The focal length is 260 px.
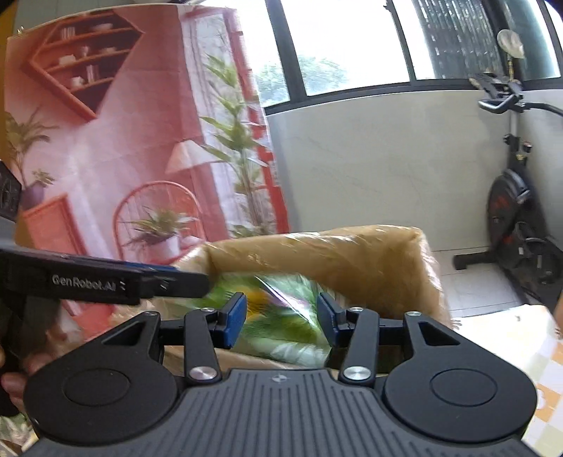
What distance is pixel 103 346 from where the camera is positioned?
0.058 m

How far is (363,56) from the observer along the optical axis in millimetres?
1268

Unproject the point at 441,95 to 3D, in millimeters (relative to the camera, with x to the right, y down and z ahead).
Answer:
(898, -761, 1085)

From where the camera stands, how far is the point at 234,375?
5.5cm

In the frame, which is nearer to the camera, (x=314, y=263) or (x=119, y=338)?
(x=119, y=338)

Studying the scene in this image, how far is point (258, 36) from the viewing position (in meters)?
1.395

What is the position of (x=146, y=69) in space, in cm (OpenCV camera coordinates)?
(-55.3, -69.1, 84.3)

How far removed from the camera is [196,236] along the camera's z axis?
44.25 inches

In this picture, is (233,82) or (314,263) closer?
(314,263)

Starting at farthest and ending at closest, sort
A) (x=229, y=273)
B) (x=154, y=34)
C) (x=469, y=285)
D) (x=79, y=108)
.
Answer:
(x=469, y=285), (x=154, y=34), (x=79, y=108), (x=229, y=273)

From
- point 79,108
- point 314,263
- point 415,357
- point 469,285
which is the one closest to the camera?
point 415,357

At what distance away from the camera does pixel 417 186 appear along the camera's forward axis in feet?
4.405

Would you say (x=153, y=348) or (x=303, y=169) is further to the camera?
(x=303, y=169)

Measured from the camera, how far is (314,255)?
306 mm

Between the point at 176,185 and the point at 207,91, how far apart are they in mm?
465

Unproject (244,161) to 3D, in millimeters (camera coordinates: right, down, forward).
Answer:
(-166, -354, 1243)

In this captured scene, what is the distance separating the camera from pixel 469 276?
3.769 feet

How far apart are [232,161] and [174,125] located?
328 millimetres

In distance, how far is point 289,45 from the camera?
136.4cm

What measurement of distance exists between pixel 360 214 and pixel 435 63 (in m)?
1.101

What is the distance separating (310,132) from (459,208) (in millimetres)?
1005

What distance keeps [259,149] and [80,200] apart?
2.898 ft

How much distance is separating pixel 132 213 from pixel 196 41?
86.2cm
